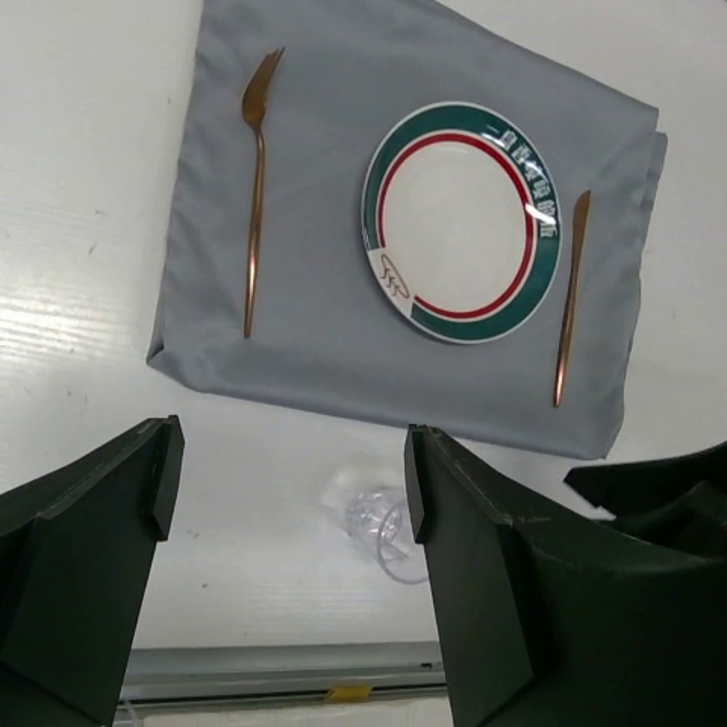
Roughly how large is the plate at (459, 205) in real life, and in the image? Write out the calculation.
True span ≈ 20.3 cm
Opposite edges: (461, 103), (461, 343)
Span in pixels = 343 − 103 = 240 px
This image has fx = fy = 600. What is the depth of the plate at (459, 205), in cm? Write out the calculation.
Distance = focal length × true span ÷ span in pixels = 600 × 20.3 ÷ 240 = 50.8 cm
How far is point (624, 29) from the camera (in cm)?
59.3
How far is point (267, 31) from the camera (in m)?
0.44
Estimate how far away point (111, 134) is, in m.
0.41
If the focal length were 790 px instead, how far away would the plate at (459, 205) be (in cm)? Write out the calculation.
Distance = focal length × true span ÷ span in pixels = 790 × 20.3 ÷ 240 = 66.8 cm
